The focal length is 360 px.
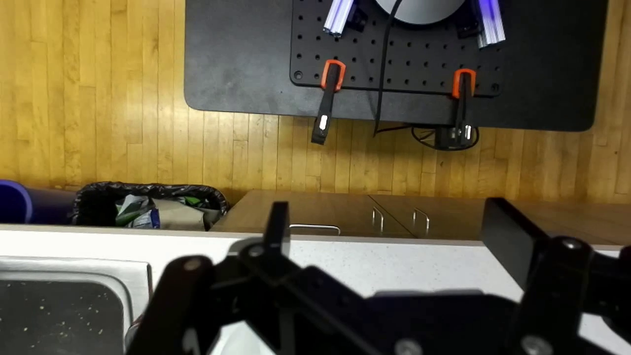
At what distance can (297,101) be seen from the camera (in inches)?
20.36

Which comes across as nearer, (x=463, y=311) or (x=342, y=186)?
(x=463, y=311)

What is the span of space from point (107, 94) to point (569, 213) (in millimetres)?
1689

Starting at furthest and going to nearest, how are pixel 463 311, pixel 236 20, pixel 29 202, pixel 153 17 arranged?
pixel 153 17 > pixel 29 202 > pixel 236 20 > pixel 463 311

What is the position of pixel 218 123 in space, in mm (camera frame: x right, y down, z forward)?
(-397, -220, 1452)

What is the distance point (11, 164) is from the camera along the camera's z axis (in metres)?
1.44

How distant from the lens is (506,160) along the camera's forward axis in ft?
4.93

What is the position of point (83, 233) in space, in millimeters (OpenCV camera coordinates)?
(-358, 85, 553)

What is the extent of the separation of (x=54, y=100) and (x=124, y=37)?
14.64 inches

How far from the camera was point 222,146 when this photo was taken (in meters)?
1.46

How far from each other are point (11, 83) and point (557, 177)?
2235 mm

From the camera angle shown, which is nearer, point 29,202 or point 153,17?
point 29,202

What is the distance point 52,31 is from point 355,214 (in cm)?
139.4

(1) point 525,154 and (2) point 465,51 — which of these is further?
(1) point 525,154

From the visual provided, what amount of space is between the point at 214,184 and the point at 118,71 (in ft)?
1.90

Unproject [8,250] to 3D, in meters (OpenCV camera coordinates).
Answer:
(-0.470, 0.109, 0.550)

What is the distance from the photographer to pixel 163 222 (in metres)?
0.99

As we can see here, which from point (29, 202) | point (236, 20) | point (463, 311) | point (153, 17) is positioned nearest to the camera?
point (463, 311)

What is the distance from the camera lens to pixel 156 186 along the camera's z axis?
1018 millimetres

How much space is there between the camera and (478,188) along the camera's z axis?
59.42 inches

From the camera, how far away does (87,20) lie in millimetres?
1404

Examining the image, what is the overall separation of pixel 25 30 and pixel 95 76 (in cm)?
30.9

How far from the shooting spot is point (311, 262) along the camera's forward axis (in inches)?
23.06
